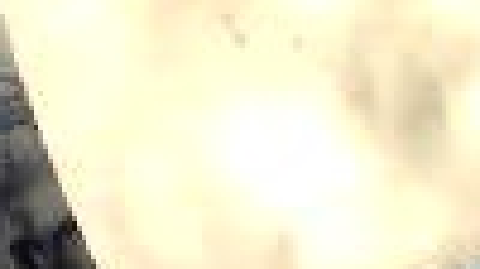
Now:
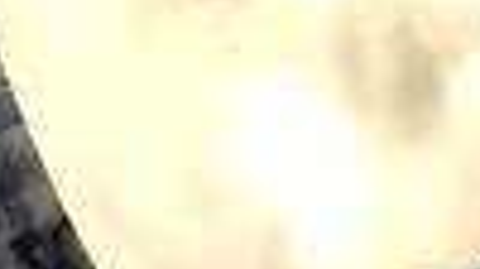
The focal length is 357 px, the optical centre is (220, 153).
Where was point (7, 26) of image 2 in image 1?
[18, 24]
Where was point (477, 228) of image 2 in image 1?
[479, 226]
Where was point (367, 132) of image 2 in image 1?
[371, 125]
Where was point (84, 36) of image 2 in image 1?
[95, 29]
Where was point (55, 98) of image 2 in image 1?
[64, 90]
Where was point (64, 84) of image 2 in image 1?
[74, 76]
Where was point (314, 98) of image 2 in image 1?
[319, 91]
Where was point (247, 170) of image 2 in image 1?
[252, 163]
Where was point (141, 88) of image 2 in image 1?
[150, 81]
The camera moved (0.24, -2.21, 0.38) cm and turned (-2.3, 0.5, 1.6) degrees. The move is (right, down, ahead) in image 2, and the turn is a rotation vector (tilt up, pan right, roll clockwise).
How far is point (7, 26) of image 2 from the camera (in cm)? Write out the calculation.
Same point in image 1: (18, 24)
Lens distortion: too large to triangulate
Estimated depth ≈ 40.6 cm
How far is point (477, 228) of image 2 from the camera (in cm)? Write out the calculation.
Same point in image 1: (479, 226)
Lens distortion: too large to triangulate
Estimated depth ≈ 28.2 cm
